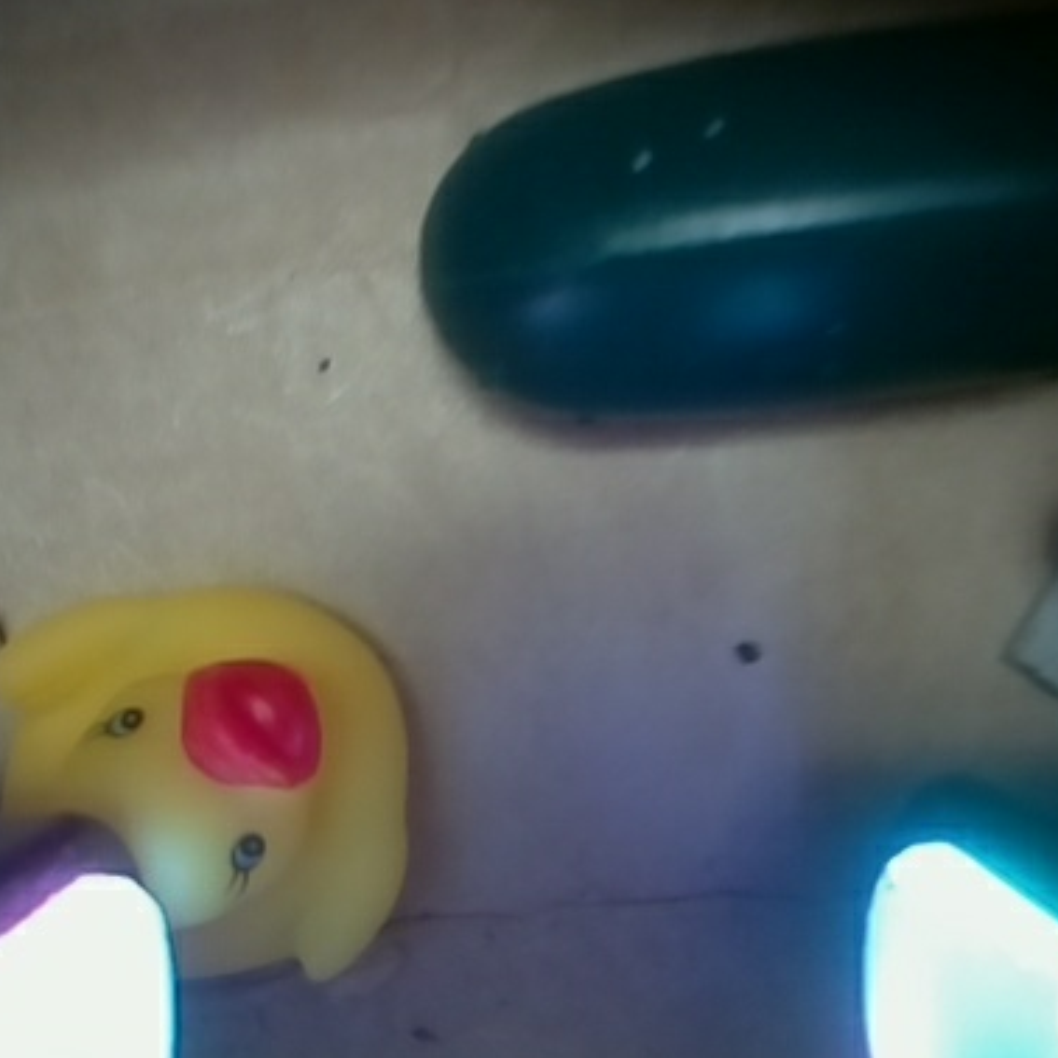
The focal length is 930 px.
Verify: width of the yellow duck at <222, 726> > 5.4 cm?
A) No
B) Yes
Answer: A) No
